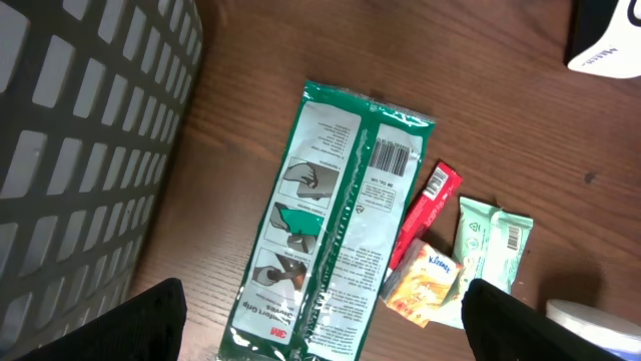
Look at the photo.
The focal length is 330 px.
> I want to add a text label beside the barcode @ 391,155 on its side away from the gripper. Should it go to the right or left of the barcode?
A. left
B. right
B
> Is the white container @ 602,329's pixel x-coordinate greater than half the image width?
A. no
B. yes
B
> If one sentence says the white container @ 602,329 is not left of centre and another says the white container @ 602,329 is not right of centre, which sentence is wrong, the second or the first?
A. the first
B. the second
B
